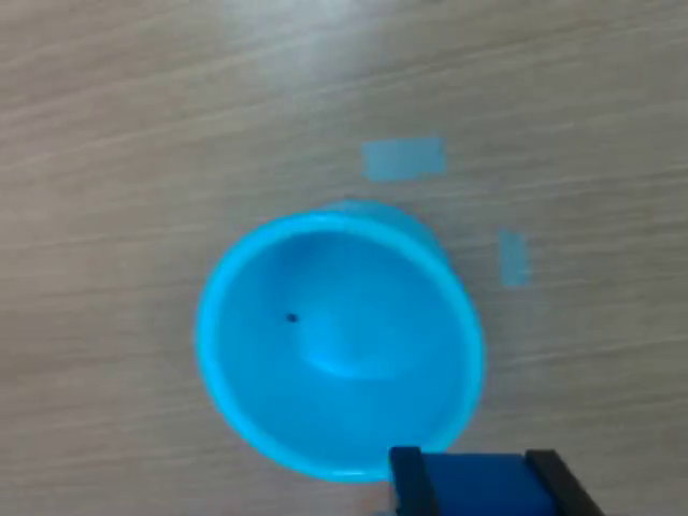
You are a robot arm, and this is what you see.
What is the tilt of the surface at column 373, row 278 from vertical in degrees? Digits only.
88
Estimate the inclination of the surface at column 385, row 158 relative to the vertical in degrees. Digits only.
90
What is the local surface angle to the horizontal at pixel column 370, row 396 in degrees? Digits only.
84
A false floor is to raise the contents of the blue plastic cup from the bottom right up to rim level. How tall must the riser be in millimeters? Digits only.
72
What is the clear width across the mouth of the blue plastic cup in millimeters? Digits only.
92
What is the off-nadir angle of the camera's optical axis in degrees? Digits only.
18
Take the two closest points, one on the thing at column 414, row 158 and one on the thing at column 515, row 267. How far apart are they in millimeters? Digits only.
34
